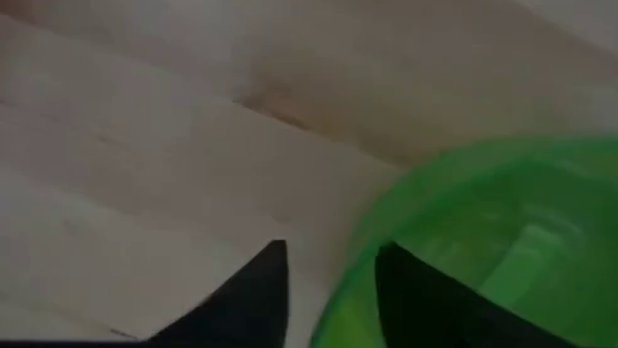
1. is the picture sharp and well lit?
no, it's quite blurry and rather dim.
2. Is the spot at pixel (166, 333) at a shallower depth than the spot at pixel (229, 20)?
yes
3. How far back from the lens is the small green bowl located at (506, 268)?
0.12 meters
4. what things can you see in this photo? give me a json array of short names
["green bowl-like container", "wooden surface", "dark gripper fingers"]
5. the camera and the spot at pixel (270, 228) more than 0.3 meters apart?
no
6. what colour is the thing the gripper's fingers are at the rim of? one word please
green
